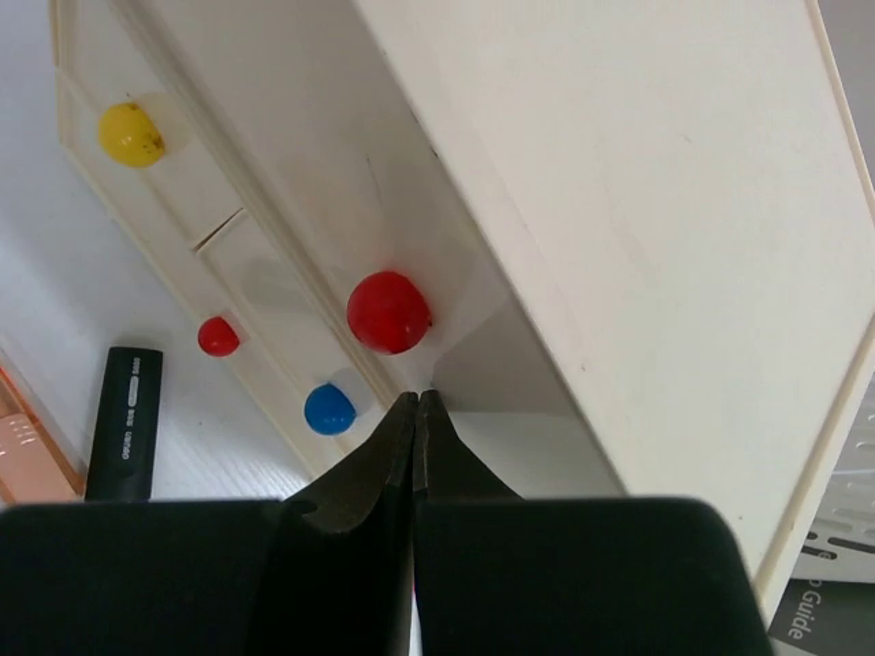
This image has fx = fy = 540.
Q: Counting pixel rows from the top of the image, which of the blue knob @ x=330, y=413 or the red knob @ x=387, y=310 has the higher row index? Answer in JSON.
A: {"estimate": "the blue knob"}
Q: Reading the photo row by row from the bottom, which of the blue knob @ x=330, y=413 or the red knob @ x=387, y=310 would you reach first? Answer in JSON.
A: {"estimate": "the blue knob"}
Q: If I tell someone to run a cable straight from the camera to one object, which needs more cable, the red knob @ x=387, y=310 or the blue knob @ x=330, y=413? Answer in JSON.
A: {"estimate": "the blue knob"}
